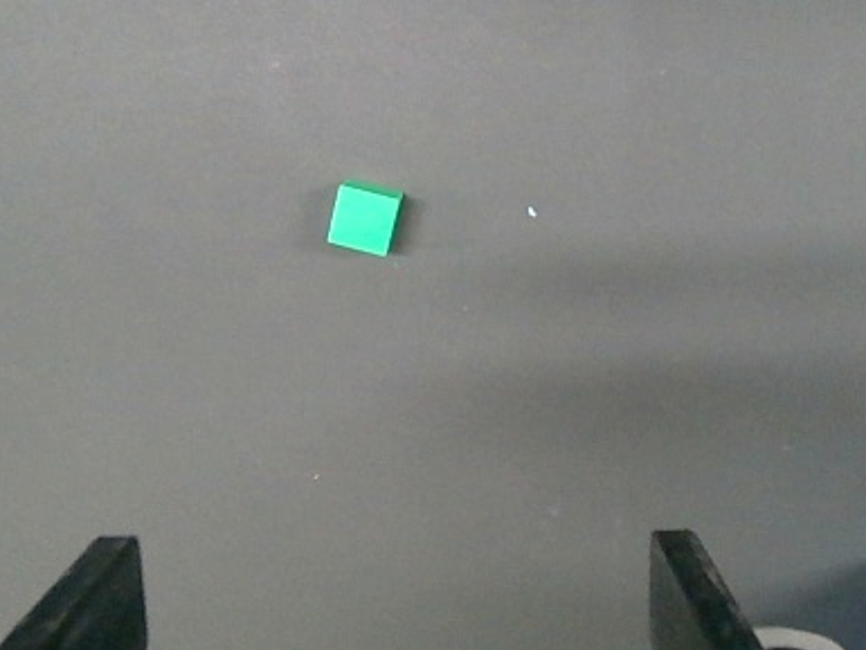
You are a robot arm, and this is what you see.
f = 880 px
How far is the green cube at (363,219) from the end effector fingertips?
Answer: The fingertips are 36.0 cm from the green cube at (363,219).
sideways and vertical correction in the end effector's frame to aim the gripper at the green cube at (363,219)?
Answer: To line the gripper up with the green cube at (363,219) in its own frame, it should move 4.4 cm to the left and 5.6 cm up.
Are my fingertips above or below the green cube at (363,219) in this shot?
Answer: In the shot, the fingertips are below the green cube at (363,219).
